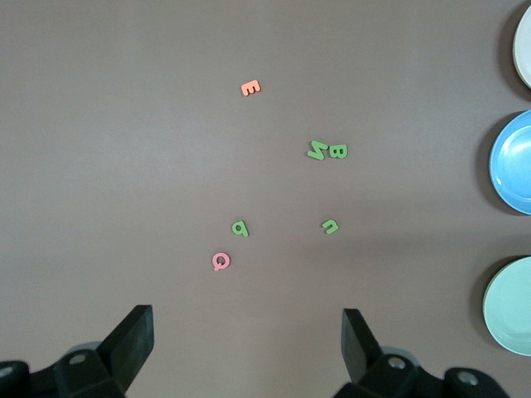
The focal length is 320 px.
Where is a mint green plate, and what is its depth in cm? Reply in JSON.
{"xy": [508, 294], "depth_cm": 61.9}
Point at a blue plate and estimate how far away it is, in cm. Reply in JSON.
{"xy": [511, 149], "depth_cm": 59.3}
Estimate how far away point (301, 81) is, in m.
0.60
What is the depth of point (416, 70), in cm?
59.1
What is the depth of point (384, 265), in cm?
62.7
